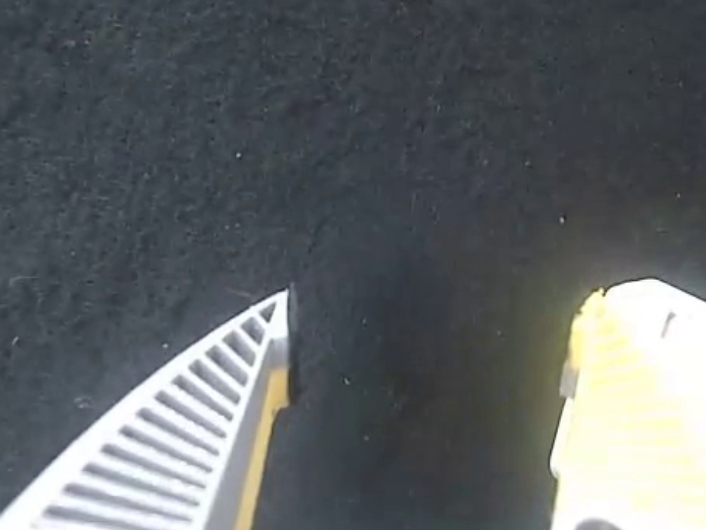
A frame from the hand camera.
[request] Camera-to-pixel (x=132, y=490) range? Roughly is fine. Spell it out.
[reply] three inches
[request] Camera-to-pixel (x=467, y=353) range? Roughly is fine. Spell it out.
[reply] seven inches
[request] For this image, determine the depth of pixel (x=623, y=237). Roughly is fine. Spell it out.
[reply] seven inches
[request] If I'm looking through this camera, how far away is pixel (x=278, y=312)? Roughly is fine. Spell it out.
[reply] five inches
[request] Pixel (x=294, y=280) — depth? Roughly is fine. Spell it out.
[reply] seven inches
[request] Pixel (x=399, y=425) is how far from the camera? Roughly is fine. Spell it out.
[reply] six inches
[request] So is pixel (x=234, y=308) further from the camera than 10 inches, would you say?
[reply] no
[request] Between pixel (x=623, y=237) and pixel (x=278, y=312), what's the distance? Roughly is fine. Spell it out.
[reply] four inches
